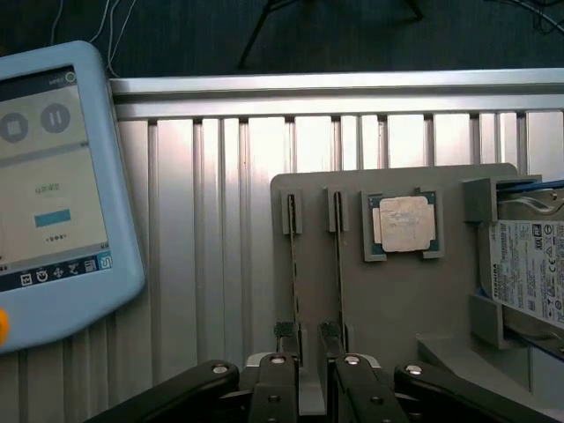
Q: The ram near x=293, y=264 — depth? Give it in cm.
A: about 27 centimeters
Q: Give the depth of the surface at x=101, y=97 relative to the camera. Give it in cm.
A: about 27 centimeters
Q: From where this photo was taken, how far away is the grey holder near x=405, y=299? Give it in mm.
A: about 288 millimeters
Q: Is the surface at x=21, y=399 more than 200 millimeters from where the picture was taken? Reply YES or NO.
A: YES
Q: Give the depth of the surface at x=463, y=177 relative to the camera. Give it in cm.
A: about 29 centimeters
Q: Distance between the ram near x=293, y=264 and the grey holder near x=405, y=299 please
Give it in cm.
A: about 10 centimeters
